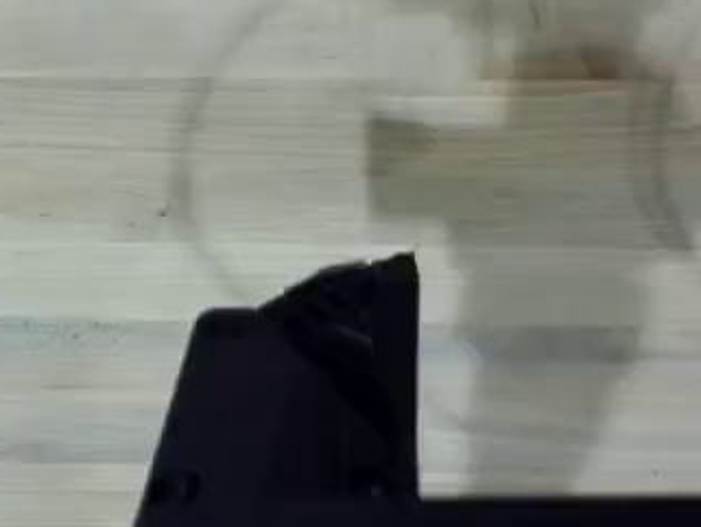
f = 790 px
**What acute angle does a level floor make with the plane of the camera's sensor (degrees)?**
17

